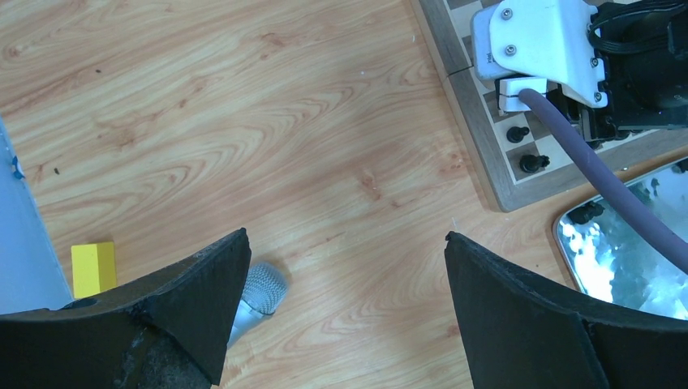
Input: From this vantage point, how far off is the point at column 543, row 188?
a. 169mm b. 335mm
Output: b.
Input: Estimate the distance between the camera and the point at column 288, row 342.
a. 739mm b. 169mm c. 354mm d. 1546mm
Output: c.
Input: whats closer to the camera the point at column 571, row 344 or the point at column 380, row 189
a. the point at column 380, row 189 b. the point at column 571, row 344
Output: b.
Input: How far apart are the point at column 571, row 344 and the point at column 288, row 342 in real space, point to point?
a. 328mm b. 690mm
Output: a.
